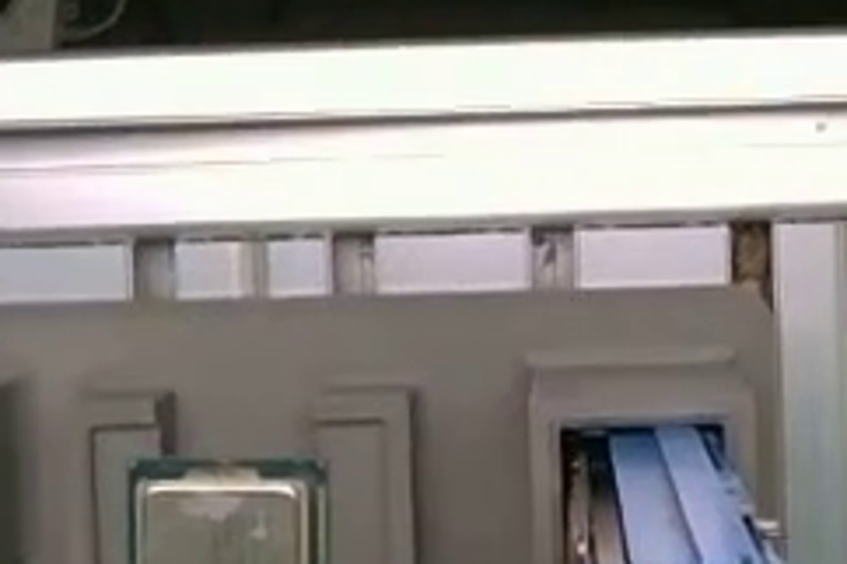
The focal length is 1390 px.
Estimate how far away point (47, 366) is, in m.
0.27
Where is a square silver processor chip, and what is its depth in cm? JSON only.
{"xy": [222, 534], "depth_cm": 25.6}
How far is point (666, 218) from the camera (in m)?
0.28
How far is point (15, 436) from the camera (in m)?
0.26
